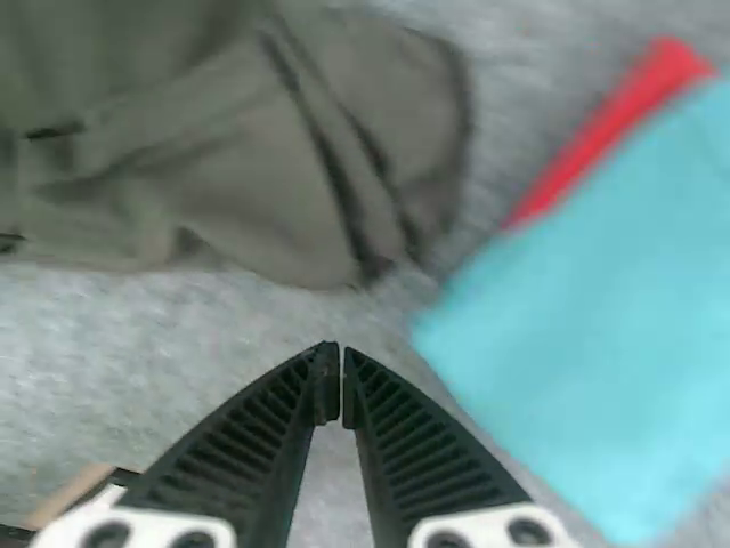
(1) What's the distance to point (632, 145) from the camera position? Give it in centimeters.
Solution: 19.9 centimeters.
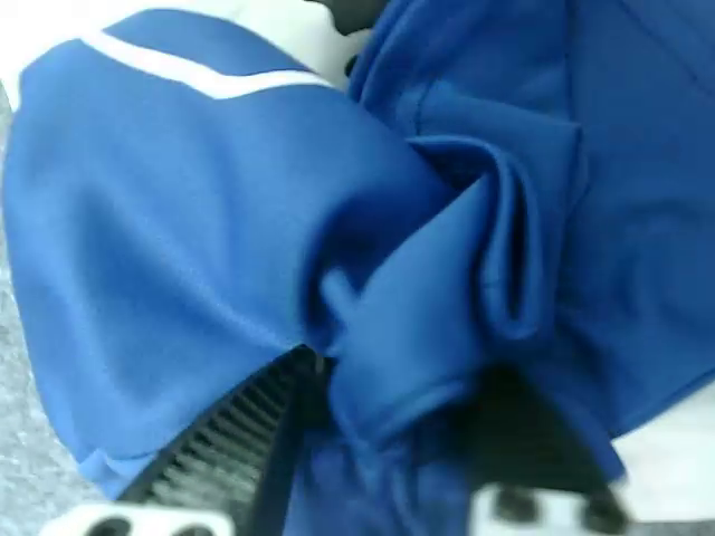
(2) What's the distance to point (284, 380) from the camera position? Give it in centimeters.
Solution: 11.3 centimeters.
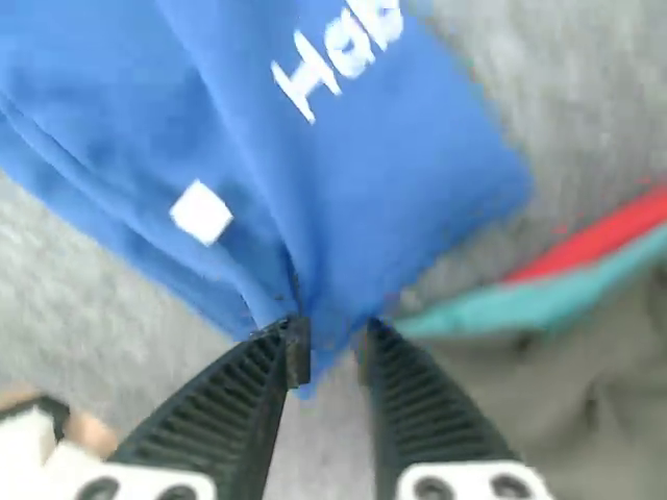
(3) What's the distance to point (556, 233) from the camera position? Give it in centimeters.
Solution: 20.8 centimeters.
